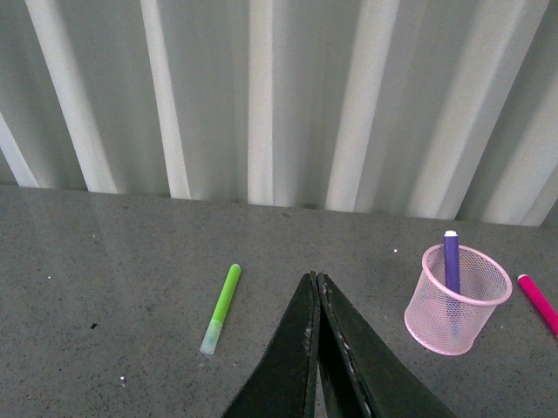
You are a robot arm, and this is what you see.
what depth is the spot at pixel x=377, y=164 at
Reply in plain English.
=> I'd estimate 23.1 in.
I'm checking: the spot at pixel x=212, y=146 further than 49 in from the camera?
=> no
i need the depth for the spot at pixel x=150, y=387
Reply in plain English.
=> Its depth is about 13.6 in.
